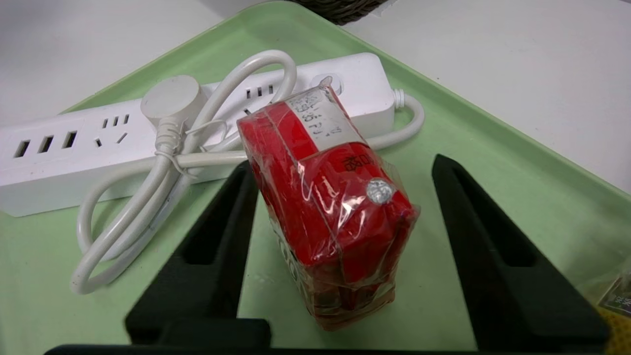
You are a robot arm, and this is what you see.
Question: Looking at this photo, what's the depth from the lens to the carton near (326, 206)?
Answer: 68 mm.

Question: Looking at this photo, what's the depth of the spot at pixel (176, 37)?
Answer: 280 mm.

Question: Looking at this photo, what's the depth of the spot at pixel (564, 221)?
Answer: 149 mm.

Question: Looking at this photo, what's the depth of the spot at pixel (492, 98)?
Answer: 197 mm.

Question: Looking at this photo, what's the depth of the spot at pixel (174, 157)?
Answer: 150 mm.

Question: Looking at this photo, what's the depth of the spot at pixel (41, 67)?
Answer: 283 mm.

